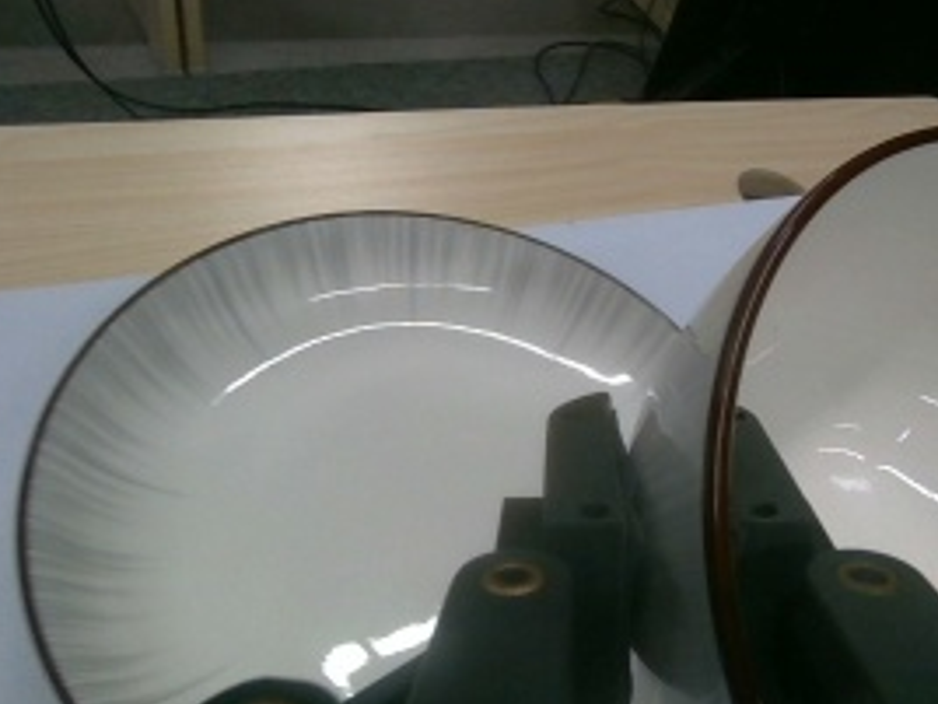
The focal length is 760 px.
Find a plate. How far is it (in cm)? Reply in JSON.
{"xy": [288, 443], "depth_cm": 20.4}
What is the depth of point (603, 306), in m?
0.243
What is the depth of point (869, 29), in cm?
116.5
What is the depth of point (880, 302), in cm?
12.7
